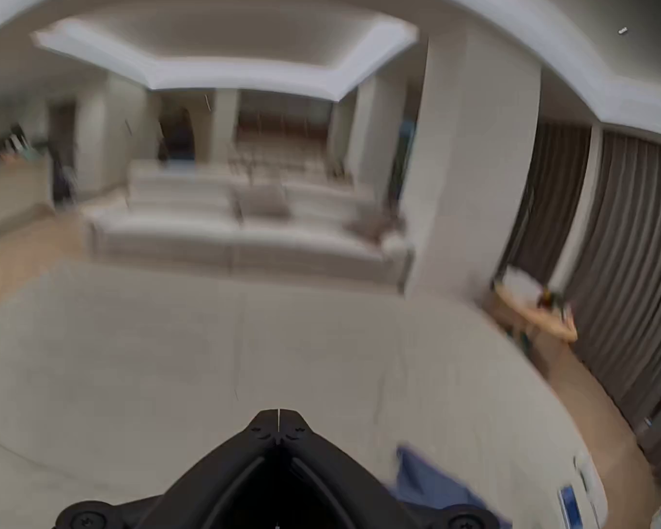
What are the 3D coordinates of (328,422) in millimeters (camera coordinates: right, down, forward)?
(5, 256, 400)

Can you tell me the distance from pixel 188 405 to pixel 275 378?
16.1 centimetres

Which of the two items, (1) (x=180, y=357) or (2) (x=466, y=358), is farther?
(2) (x=466, y=358)

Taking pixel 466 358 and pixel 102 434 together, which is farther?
pixel 466 358

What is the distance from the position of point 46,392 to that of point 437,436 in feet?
2.297

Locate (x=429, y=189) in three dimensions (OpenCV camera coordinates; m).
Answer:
(0.703, -0.529, 1.835)

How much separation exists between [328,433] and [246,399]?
145mm

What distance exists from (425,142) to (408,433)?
6.460 feet

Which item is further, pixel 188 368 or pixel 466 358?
pixel 466 358

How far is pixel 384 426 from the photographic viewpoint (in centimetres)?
42.3

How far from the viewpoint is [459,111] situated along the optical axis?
1.519 meters

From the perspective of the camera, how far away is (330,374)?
1.633 ft

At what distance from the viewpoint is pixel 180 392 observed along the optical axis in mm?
362

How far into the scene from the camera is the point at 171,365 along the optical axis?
40.1cm

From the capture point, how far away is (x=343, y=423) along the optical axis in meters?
0.407

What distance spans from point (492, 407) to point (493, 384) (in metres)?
0.083

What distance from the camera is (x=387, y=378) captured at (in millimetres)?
528

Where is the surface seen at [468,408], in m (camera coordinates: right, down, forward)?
(0.315, 0.299, 0.507)

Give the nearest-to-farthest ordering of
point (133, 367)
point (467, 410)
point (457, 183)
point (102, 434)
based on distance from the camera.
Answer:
point (102, 434), point (133, 367), point (467, 410), point (457, 183)

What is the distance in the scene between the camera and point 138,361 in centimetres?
38.0

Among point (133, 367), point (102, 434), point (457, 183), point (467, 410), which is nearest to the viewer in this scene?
point (102, 434)

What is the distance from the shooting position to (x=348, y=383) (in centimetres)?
49.0

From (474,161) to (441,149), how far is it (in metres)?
0.259
